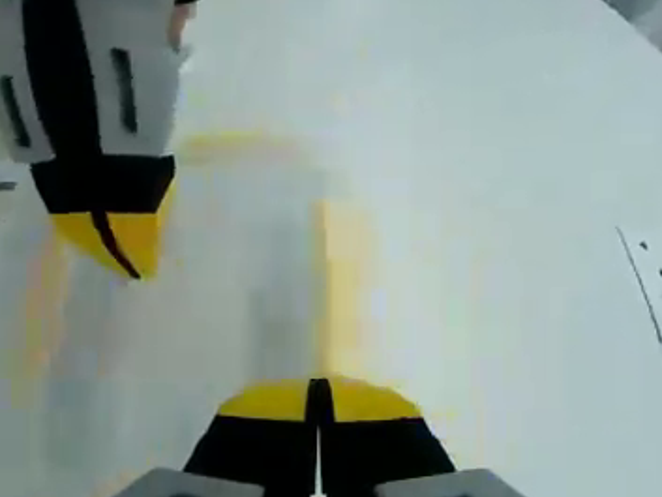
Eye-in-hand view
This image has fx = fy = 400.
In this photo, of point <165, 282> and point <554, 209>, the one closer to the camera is point <165, 282>.
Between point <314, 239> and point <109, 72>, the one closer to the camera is point <109, 72>.
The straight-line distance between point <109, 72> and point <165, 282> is 7 inches.
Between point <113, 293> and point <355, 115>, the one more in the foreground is point <113, 293>.
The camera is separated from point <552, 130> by 15 inches.
